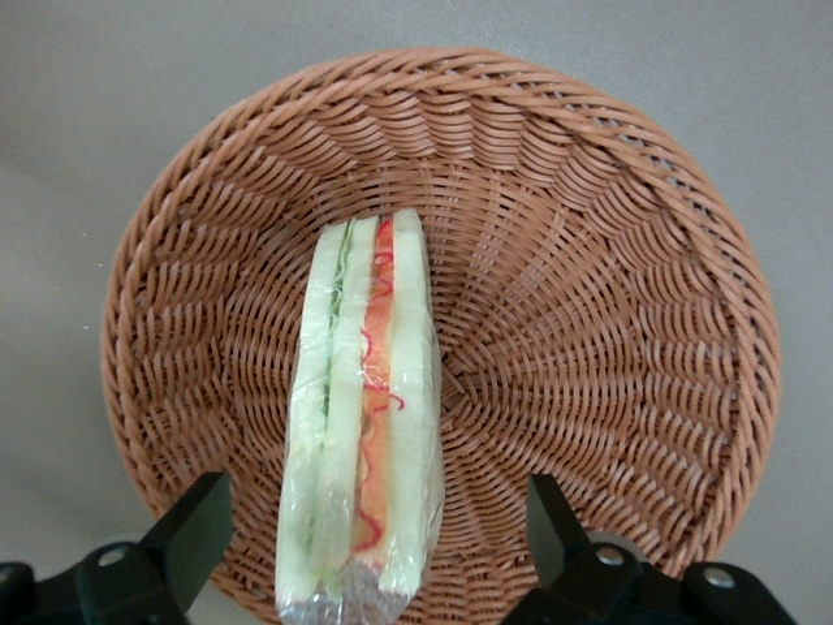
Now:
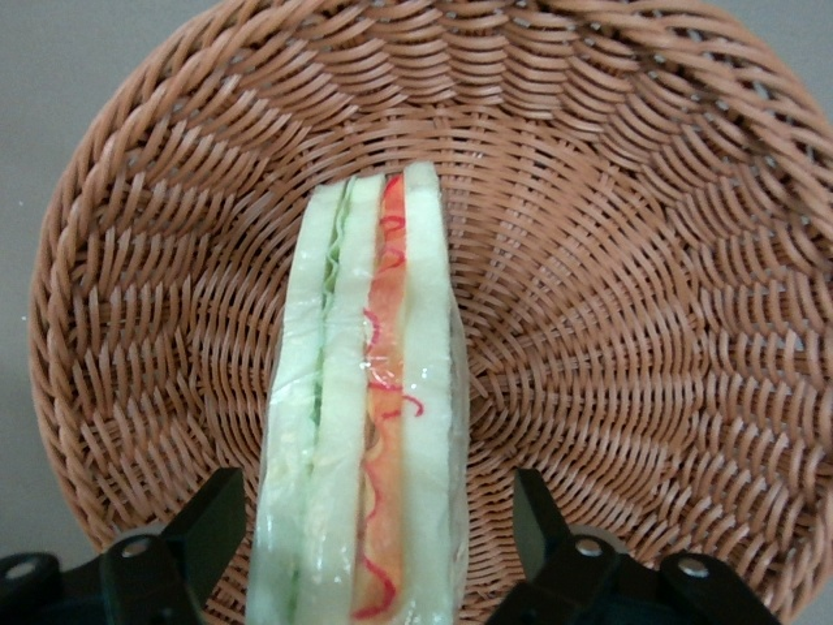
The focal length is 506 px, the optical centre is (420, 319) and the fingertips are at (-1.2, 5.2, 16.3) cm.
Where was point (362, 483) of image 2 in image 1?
[359, 457]
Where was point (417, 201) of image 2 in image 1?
[402, 242]
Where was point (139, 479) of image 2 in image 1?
[184, 459]
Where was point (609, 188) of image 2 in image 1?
[561, 225]
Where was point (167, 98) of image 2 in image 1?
[210, 167]
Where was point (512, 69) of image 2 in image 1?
[477, 136]
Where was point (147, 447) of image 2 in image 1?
[190, 433]
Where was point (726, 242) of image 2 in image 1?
[653, 270]
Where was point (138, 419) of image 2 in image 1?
[183, 411]
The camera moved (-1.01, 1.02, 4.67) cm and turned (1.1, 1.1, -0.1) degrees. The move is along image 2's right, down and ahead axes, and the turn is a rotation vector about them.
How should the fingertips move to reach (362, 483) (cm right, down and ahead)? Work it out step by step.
Match in image 1: (359, 457)
Lens distortion: small
With the camera's turn undone = (359, 457) rotated by (-1.1, -1.1, 0.1) degrees = (349, 468)
Parallax in y = 468 − 483 = -15 px
Pixels from centre = 468 − 319 = 149 px
Depth = (focal length × move down − pixels from centre × move ahead) / parallax = (506 × 1.02 − 149 × 4.67) / (-15) = (516.12 − 695.83) / (-15) = -179.71 / (-15) = 12.0 cm
Right of the camera = (x − centre x) × depth / focal length = (362 − 420) × 12.0 / 506 = -1.4 cm
Down from the camera = (y − centre y) × depth / focal length = (483 − 319) × 12.0 / 506 = 3.9 cm
Offset = (right, down, depth) − fingertips = (-1.4, 3.9, 12.0) − (-1.2, 5.2, 16.3) = (-0.2, -1.3, -4.3) cm
If I closed now, would that point be between the fingertips? no
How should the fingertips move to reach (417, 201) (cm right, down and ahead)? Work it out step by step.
Match in image 1: (402, 242)
Lens distortion: small
With the camera's turn undone = (402, 242) rotated by (-1.1, -1.1, 0.1) degrees = (392, 252)
Parallax in y = 252 − 201 = 51 px
Pixels from centre = 252 − 319 = -67 px
Depth = (focal length × move down − pixels from centre × move ahead) / parallax = (506 × 1.02 − (-67) × 4.67) / 51 = (516.12 − (-312.89)) / 51 = 829.01 / 51 = 16.3 cm
Right of the camera = (x − centre x) × depth / focal length = (417 − 420) × 16.3 / 506 = -0.1 cm
Down from the camera = (y − centre y) × depth / focal length = (201 − 319) × 16.3 / 506 = -3.8 cm
Offset = (right, down, depth) − fingertips = (-0.1, -3.8, 16.3) − (-1.2, 5.2, 16.3) = (1.1, -9.0, 0.0) cm
If I closed now, would that point be between the fingertips? no
